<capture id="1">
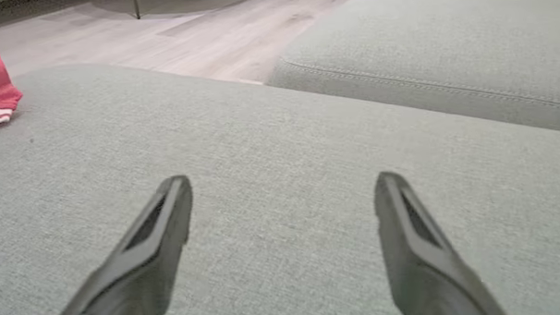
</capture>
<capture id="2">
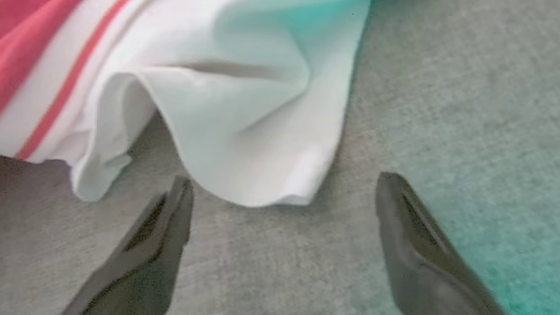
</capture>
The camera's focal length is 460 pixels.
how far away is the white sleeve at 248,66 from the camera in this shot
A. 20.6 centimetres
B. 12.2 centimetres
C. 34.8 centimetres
B. 12.2 centimetres
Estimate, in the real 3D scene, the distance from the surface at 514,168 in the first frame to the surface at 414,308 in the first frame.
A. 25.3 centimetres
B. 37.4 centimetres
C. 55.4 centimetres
A. 25.3 centimetres
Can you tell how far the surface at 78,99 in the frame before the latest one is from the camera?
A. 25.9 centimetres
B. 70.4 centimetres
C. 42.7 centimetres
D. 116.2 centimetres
C. 42.7 centimetres
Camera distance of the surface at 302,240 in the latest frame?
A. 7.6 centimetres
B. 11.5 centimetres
B. 11.5 centimetres
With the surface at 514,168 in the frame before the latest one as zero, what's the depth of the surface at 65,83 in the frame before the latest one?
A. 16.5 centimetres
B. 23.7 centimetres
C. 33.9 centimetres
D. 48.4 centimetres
A. 16.5 centimetres
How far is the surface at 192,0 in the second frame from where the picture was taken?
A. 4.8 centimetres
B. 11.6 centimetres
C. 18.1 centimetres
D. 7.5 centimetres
B. 11.6 centimetres
